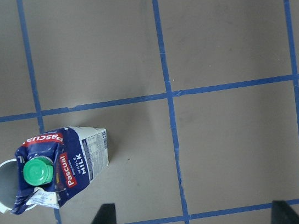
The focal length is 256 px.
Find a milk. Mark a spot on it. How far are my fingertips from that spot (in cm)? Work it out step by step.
Where the fingertips would meet: at (191, 207), depth ~ 16.0 cm
Milk: at (56, 168), depth ~ 29.6 cm
Ahead = object depth - fingertip depth = 29.6 - 16.0 = 13.6 cm
Right of the fingertips ~ -14.7 cm
Down from the fingertips ~ 0.3 cm
Total distance = sqrt(ahead**2 + right**2 + down**2) = sqrt(13.6**2 + (-14.7)**2 + 0.3**2) = 20.0 cm
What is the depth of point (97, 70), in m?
0.471
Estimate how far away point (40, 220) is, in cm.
49.1
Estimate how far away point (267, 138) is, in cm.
48.6
